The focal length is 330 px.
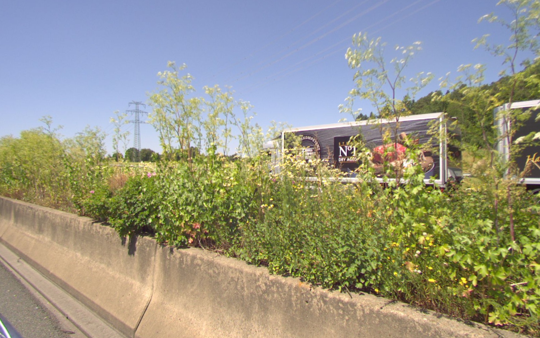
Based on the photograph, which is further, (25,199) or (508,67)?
(25,199)

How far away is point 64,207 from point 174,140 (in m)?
4.23

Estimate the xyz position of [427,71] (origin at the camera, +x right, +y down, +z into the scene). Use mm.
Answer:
(1178, -713, 2483)

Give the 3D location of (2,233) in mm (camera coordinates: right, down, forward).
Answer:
(-5623, 1306, 6863)

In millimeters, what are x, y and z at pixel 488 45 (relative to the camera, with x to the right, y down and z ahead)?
(1319, -722, 2005)

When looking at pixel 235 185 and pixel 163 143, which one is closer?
pixel 235 185

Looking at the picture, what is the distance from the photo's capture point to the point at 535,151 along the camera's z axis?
5.20 ft

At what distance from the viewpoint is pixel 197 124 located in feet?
11.1

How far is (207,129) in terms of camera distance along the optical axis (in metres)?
3.62

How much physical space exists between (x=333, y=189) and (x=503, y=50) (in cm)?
146

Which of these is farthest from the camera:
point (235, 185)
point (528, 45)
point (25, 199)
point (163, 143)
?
point (25, 199)

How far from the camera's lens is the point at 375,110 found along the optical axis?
235 cm

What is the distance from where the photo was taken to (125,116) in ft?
12.6

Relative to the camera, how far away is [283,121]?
11.4ft

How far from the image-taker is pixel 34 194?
6.85 metres

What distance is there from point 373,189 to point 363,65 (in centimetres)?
94

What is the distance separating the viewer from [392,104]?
2.47 meters

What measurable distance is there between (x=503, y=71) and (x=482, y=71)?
0.12 meters

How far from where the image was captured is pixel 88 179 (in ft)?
16.1

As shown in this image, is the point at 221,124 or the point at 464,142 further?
the point at 221,124

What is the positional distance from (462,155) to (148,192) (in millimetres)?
2860

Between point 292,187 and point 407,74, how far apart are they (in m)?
1.22

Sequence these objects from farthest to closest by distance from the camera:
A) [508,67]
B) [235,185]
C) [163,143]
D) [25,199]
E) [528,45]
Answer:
[25,199] > [163,143] > [235,185] > [528,45] > [508,67]
